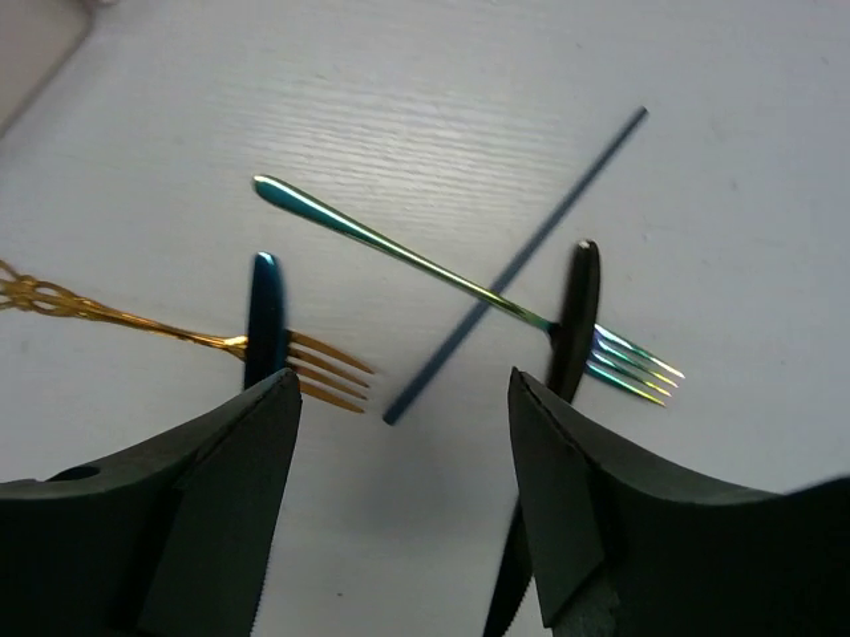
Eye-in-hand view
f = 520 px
Question: How much do the fingers need to go left or right to get in line with the iridescent fork at (x=620, y=364) (centimetres)? Round it. Digits only. Count left as positive.
Answer: -10

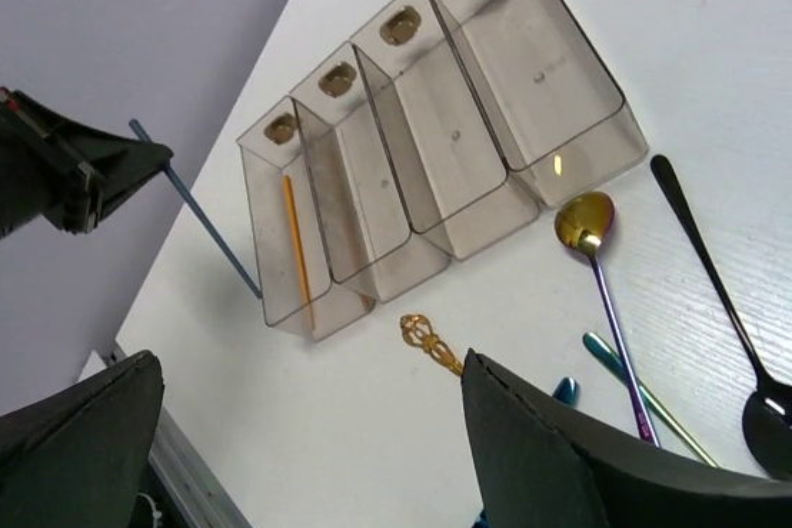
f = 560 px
Question: How much do the fingers need to go left or right to get in line with the black spoon handle (centimetres)? Round it. Digits only. Use signs: + is left.
Answer: -22

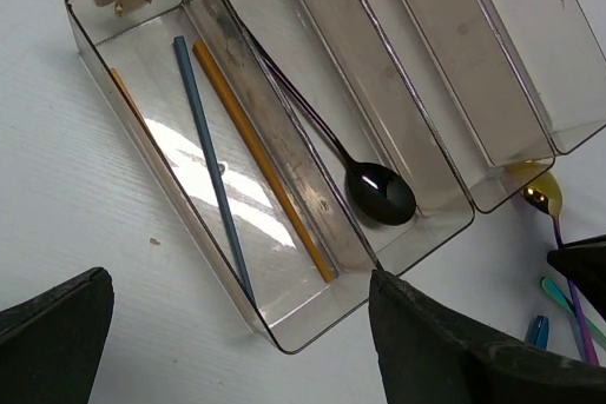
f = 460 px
Question: How much do the fingers need to go left or right to get in line with the blue chopstick at (x=182, y=50) (centimetres)? Round it. Digits only. Use signs: + is left.
Answer: 4

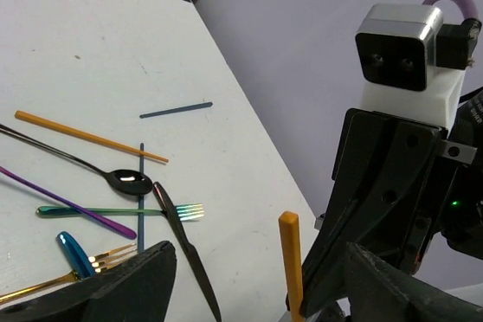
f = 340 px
Question: How much do the fingers need to go left or right to get in line with the orange chopstick at (x=23, y=116) (centimetres)? Round it. Digits only. Positive means left.
Answer: 26

